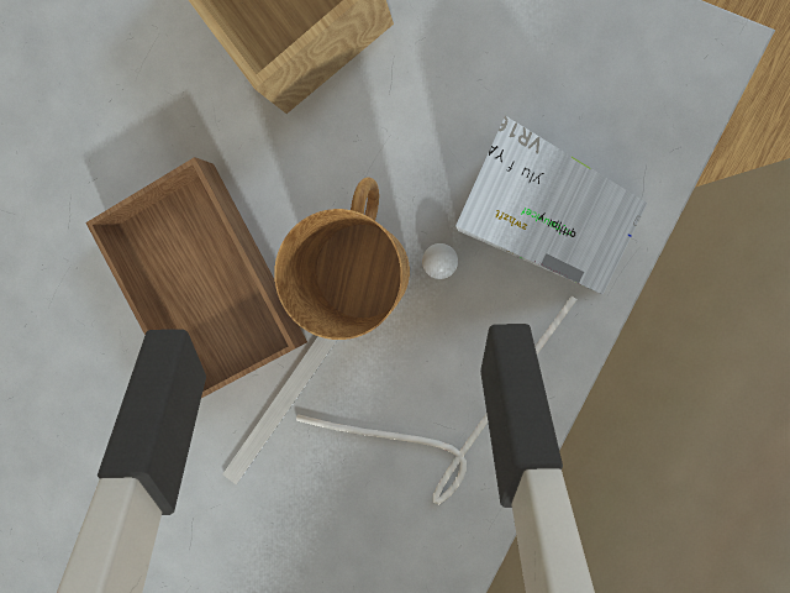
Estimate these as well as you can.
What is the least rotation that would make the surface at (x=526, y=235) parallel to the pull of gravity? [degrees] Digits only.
57
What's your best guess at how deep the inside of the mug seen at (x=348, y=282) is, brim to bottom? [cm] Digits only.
9.4
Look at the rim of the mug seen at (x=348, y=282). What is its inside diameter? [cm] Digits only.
9.1
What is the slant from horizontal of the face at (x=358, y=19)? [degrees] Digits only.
90
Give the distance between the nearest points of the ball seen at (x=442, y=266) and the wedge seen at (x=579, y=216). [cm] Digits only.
1.5
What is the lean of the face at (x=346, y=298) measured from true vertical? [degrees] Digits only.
90
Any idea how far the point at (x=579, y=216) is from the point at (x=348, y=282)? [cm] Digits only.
20.0
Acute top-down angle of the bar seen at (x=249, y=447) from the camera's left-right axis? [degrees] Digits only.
55
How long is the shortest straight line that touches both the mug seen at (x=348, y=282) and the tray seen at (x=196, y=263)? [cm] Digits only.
3.1
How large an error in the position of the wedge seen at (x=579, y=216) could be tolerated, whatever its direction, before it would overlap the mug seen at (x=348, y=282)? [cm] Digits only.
4.4
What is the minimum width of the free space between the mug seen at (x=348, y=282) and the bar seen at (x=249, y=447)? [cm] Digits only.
1.7
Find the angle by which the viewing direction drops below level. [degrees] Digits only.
82
